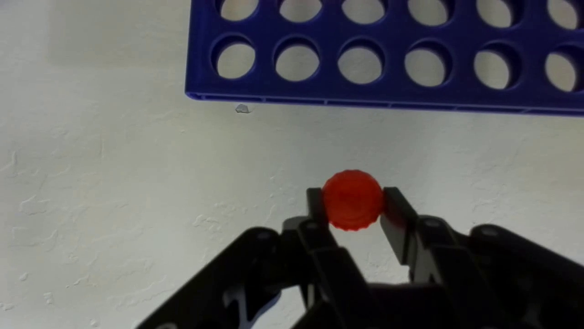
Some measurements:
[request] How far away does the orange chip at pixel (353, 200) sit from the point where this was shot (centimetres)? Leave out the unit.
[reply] 15.4
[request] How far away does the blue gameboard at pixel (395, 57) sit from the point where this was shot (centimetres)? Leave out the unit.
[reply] 17.6
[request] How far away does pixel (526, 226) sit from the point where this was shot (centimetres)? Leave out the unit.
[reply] 34.4
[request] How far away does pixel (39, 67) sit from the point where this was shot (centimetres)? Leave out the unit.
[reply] 30.7
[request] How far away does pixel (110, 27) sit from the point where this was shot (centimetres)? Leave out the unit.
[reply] 31.2
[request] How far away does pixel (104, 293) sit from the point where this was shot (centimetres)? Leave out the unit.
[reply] 30.8
